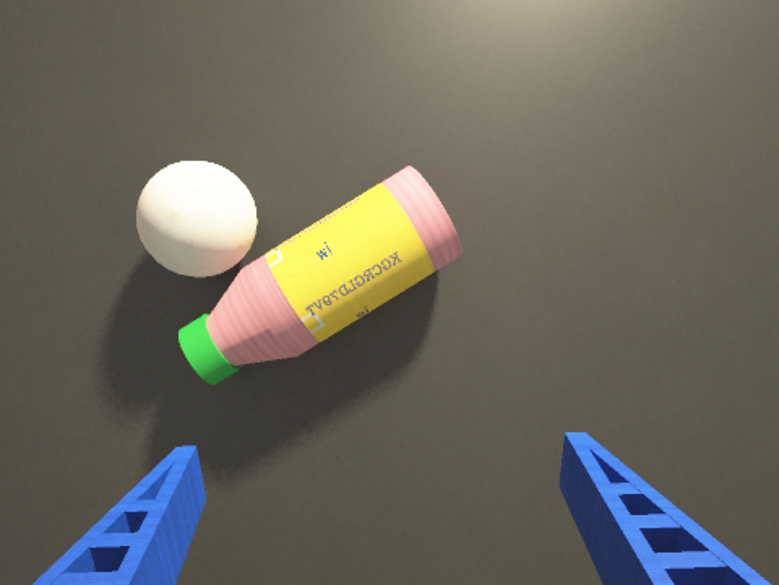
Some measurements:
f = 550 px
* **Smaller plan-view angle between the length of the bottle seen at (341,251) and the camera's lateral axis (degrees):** 32
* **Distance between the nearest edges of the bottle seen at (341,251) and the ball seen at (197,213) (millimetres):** 4
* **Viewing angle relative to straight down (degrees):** 2
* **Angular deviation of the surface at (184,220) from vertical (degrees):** 79
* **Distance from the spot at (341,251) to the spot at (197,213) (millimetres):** 61
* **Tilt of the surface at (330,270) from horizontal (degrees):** 1
